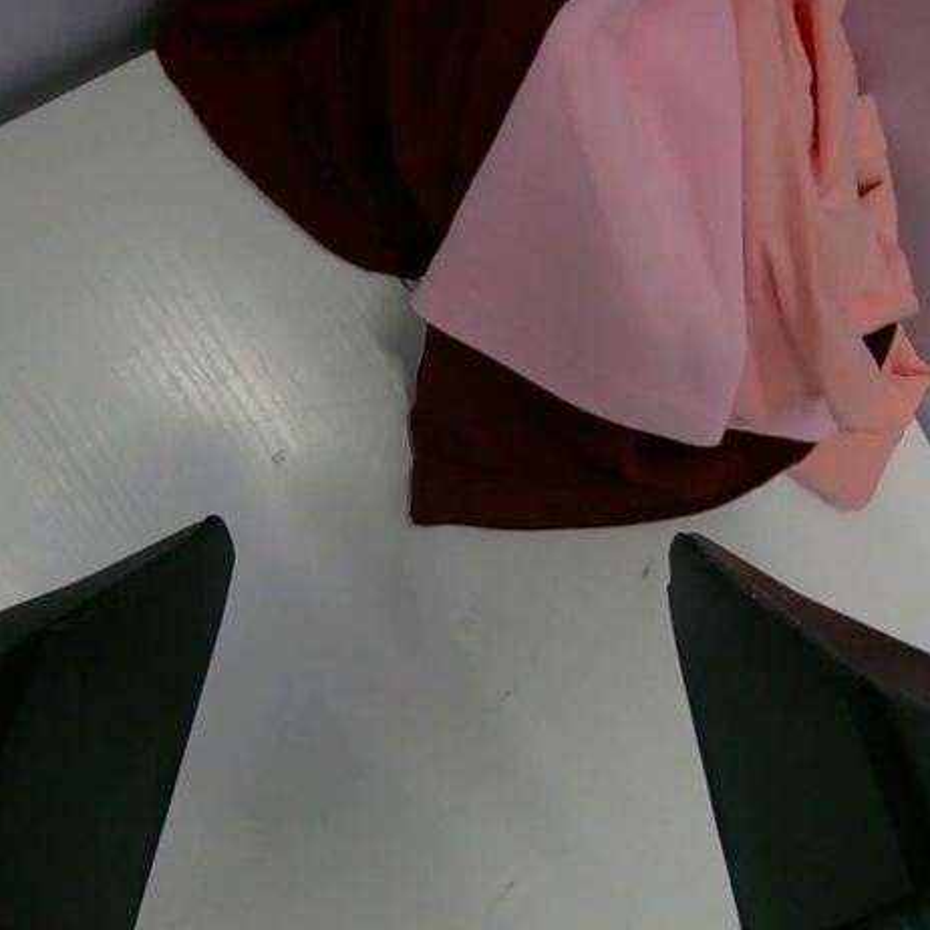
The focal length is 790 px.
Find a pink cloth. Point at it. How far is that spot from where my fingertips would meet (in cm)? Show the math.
Where the fingertips would meet: at (446, 545), depth ≈ 14.9 cm
Pink cloth: at (590, 264), depth ≈ 23.9 cm
Forward = object depth - fingertip depth = 23.9 - 14.9 = 9.0 cm
Right of the fingertips ≈ 4.0 cm
Down from the fingertips ≈ -7.4 cm
Distance = sqrt(forward^2 + right^2 + down^2) = sqrt(9.0^2 + 4.0^2 + (-7.4)^2) = 12.3 cm
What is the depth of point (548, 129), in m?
0.217
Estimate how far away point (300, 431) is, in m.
0.318
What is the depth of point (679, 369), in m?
0.260
